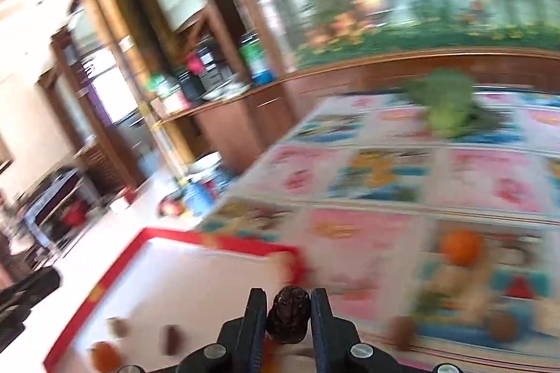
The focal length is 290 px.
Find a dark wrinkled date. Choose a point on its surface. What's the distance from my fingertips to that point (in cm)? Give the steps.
Where the fingertips would meet: at (290, 301), depth ≈ 12.9 cm
Dark wrinkled date: at (289, 313), depth ≈ 10.9 cm
Ahead = object depth − fingertip depth = 10.9 − 12.9 = -2.0 cm
Right of the fingertips ≈ 0.0 cm
Down from the fingertips ≈ 0.0 cm
Distance = √(ahead² + right² + down²) = √((-2.0)² + 0.0² + 0.0²) = 2.0 cm
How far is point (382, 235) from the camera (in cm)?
27.7
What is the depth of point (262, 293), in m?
0.113
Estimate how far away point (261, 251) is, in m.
0.291
